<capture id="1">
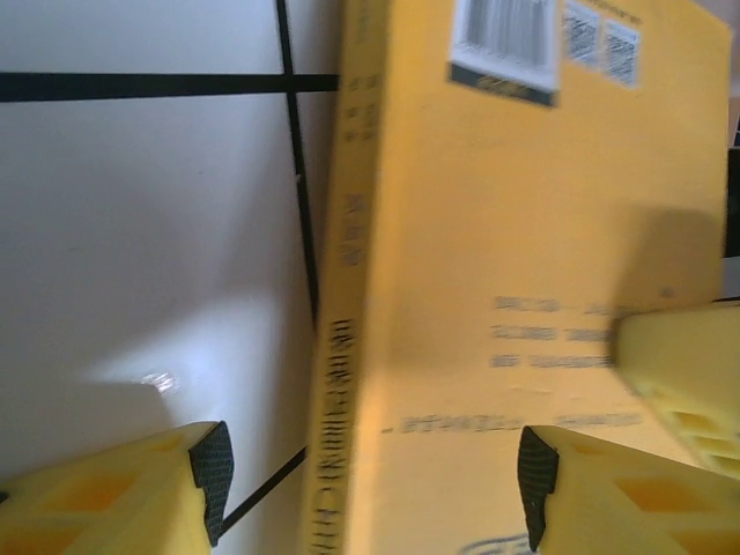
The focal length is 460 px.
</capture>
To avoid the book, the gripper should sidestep left.
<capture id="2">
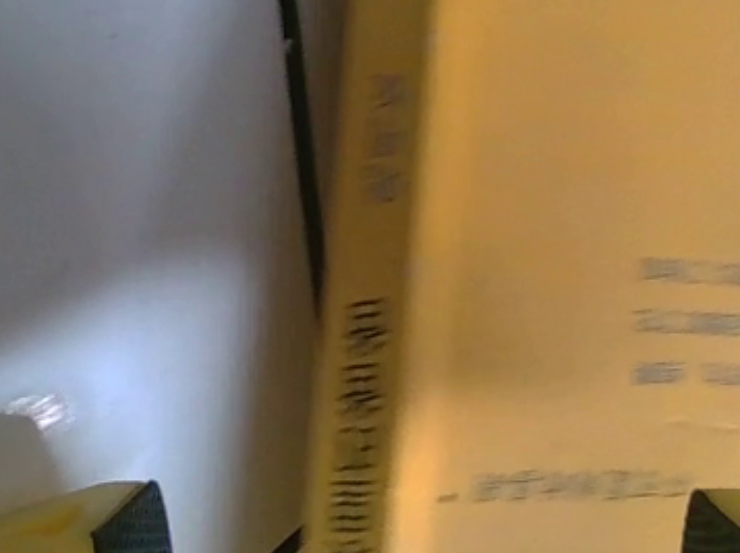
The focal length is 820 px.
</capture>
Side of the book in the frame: right.
